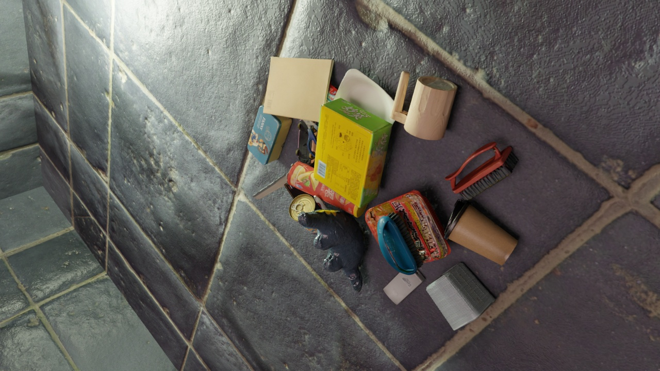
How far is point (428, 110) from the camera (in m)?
0.91
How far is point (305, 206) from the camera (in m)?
1.21
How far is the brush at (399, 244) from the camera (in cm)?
103.3
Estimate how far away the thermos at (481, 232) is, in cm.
97.0
